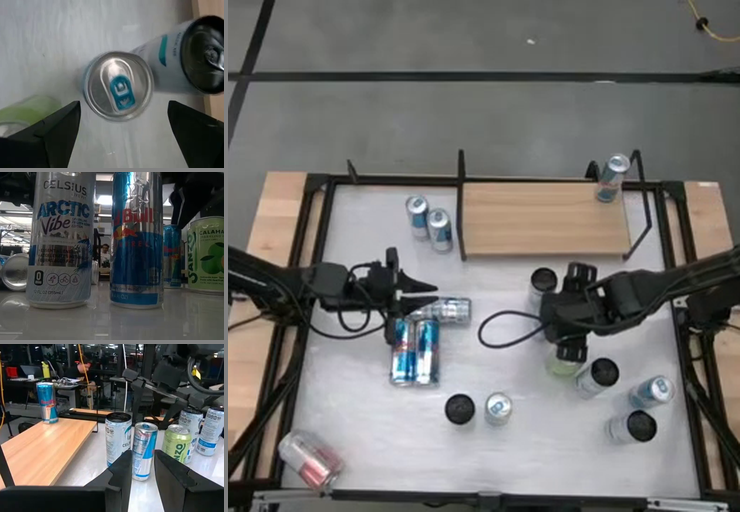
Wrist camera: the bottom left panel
Q1. distance camera the shelf at <39, 451>
A1. 368 mm

Q2. distance camera the can at <46, 403>
A2. 501 mm

Q3. narrower than 30 mm, the can at <46, 403>? Answer yes or no.
A3. No

Q4. Give an estimate of the overall length of the can at <46, 403>.
A4. 138 mm

